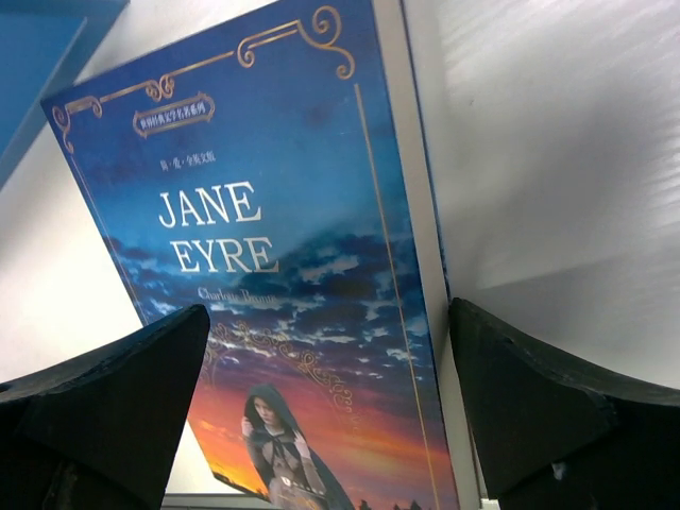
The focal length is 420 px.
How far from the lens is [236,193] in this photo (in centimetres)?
13.2

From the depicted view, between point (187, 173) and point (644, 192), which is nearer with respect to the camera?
point (644, 192)

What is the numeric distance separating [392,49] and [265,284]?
0.083m

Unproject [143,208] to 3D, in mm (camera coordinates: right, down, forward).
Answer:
(-74, -19, 157)

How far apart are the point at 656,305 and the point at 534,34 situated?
0.082 meters

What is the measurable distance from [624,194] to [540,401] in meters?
0.064

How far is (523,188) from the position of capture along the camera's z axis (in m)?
0.120

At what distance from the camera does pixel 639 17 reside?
0.093 meters

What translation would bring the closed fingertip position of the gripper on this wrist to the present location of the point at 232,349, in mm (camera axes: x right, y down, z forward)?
(-40, 18, 22)

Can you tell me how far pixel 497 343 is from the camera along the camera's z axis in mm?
103

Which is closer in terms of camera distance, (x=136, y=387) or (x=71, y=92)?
(x=136, y=387)

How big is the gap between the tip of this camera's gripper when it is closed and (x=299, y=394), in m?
0.037

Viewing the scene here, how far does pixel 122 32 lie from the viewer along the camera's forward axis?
0.521 feet

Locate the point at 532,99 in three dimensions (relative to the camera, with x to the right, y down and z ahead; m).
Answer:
(0.050, -0.042, 0.110)

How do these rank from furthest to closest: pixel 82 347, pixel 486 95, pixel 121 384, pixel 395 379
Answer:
pixel 82 347
pixel 395 379
pixel 486 95
pixel 121 384

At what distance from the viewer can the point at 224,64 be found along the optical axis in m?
0.113

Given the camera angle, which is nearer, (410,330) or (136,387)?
(136,387)

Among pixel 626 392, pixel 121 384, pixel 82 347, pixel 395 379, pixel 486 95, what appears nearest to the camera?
pixel 626 392

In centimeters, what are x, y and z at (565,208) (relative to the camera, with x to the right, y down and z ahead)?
(6.3, -1.4, 11.8)

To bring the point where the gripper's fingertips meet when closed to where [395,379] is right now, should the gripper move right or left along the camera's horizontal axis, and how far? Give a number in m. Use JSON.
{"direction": "right", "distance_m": 0.022}

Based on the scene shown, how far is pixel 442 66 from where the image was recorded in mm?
115

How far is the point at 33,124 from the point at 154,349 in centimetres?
16.0

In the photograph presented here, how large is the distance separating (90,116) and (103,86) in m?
0.015

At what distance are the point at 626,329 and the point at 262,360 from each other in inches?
4.88

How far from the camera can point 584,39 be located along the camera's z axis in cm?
9.9

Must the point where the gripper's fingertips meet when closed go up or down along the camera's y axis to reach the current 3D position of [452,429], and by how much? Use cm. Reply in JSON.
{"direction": "down", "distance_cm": 3.8}

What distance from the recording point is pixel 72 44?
0.526ft
